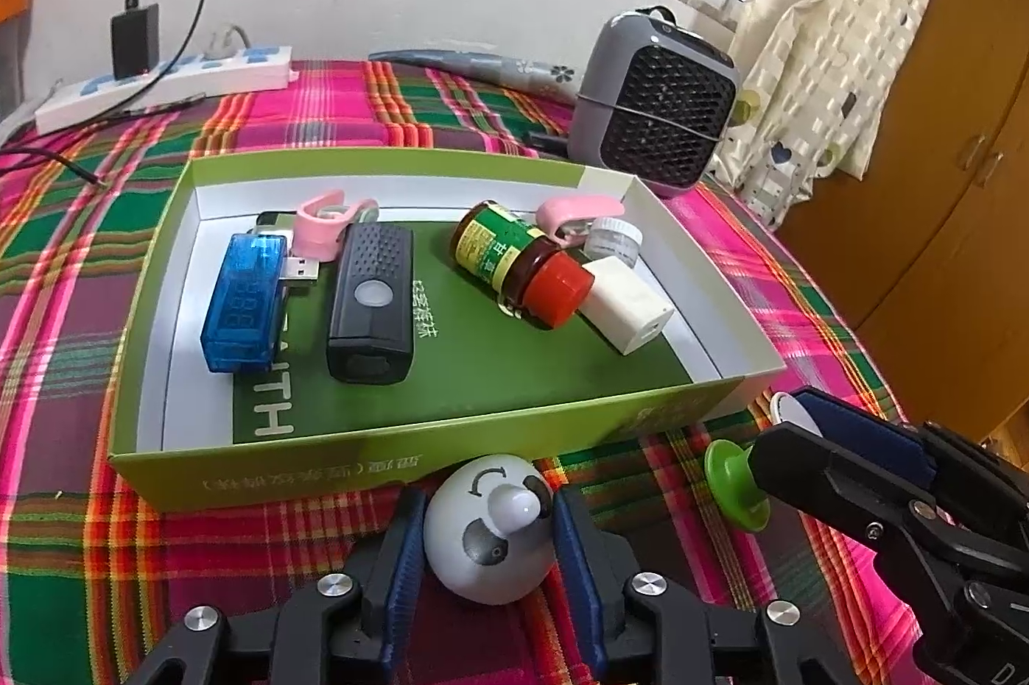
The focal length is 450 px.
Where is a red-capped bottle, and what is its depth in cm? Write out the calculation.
Location: (521, 264)
Endpoints: (466, 214), (571, 315)
Apparent span = sqrt((571 - 466)^2 + (315 - 214)^2) = 146 px
Real span ≈ 5.9 cm
Depth = focal length * real span / apparent span = 450 * 5.9 / 146 = 18.2 cm
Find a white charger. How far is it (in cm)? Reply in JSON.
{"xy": [628, 308], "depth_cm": 18.0}
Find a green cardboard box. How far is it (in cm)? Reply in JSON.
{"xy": [356, 463], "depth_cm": 11.0}
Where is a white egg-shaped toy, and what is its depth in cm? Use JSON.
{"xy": [488, 536], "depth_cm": 10.7}
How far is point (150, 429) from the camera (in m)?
0.105
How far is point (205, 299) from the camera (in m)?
0.150
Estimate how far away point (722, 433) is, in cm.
18.0
